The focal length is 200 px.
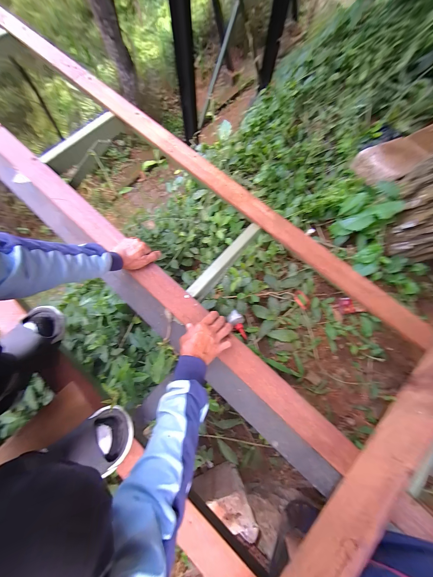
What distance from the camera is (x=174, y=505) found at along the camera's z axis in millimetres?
224

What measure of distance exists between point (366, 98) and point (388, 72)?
183mm

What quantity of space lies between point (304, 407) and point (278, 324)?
0.345 meters

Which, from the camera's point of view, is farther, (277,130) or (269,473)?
(277,130)

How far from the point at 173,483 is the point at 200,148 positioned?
117.9 cm

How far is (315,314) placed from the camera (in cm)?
77.3

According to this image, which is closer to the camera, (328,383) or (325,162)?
(328,383)

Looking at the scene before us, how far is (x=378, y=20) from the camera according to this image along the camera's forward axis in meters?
1.064

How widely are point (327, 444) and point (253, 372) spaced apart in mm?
211

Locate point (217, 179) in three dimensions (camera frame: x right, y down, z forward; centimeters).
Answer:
(0.2, -33.4, 60.0)

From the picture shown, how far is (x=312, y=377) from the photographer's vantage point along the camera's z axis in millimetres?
711

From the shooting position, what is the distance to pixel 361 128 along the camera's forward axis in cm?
101.6

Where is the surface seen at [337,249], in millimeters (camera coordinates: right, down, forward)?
(471, -150, 760)

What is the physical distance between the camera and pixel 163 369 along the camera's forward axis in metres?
0.484

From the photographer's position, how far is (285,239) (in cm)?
56.8

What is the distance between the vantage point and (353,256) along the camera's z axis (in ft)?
2.366

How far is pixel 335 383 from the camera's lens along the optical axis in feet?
2.333

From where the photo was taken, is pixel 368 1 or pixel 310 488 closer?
pixel 310 488

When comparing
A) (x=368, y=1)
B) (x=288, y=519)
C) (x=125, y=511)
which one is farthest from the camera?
(x=368, y=1)

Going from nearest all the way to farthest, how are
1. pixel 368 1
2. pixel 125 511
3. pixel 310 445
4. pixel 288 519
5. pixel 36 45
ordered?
pixel 125 511 < pixel 310 445 < pixel 288 519 < pixel 36 45 < pixel 368 1

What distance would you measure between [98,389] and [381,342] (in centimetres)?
97.0

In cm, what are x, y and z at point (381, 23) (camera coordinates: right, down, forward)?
(88.6, -142.3, 104.7)

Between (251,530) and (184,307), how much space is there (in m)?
0.780
